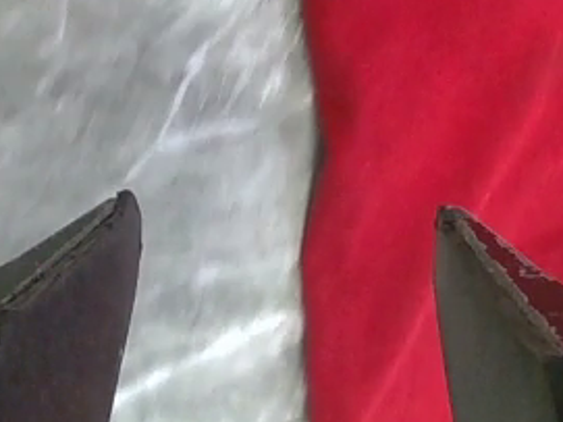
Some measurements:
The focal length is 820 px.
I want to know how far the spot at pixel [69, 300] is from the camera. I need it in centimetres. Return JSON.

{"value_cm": 11.3}

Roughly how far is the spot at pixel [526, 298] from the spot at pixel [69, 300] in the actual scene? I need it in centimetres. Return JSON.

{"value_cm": 6.0}

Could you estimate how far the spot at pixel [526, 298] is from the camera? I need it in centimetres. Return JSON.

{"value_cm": 9.9}

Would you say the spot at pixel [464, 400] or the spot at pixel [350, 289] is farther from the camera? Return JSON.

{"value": "spot at pixel [350, 289]"}

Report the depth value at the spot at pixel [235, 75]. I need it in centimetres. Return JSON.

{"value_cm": 21.7}

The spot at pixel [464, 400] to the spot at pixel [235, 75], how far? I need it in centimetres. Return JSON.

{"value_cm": 12.1}

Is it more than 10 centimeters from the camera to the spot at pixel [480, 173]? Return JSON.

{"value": true}

